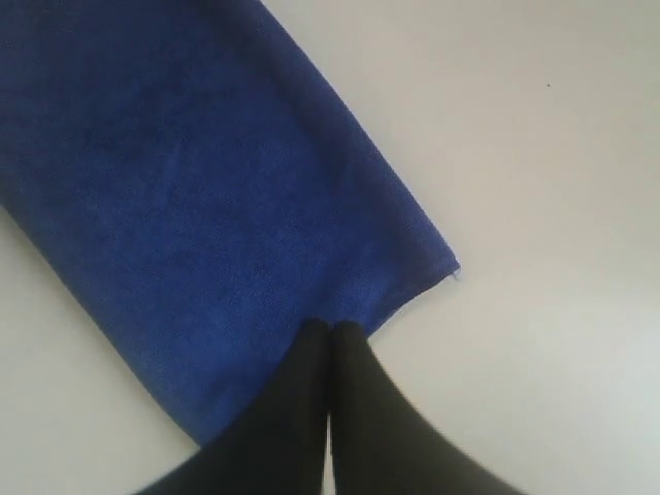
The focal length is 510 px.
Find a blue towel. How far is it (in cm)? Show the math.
Location: (189, 174)
Edges: (51, 265), (315, 70)
Apparent size = √((315 - 51)² + (265 - 70)²) = 328 px
Real size ≈ 16.2 cm
Distance = focal length × real size / apparent size = 510 × 16.2 / 328 = 25.2 cm
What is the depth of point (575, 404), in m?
0.290
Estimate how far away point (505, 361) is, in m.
0.286
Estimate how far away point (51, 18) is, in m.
0.257
